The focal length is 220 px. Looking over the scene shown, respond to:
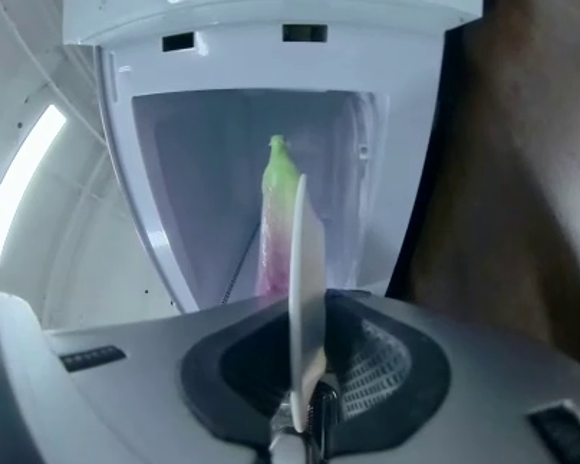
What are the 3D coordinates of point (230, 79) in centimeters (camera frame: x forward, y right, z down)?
(10.6, -3.8, -8.6)

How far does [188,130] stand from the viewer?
0.641 feet

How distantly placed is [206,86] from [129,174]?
10.1cm

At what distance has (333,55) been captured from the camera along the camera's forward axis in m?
0.089

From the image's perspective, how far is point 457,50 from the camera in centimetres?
8.0

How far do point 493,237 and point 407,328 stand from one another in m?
0.066

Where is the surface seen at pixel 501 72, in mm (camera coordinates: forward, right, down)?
(55, 100, -70)

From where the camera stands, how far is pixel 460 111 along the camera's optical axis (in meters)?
0.095

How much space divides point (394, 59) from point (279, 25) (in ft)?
0.217

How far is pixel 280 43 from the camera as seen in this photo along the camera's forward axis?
8.8 cm

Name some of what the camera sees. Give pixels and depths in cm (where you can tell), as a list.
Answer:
- eggplant [276, 197]: 13.5 cm
- plate [300, 263]

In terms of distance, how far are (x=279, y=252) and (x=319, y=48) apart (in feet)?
0.398

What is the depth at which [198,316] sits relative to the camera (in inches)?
3.17

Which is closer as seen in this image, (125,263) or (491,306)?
(491,306)

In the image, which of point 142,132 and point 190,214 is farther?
point 190,214

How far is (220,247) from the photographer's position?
0.316 meters

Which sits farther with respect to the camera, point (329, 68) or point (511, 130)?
point (329, 68)

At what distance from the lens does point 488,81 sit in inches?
2.56
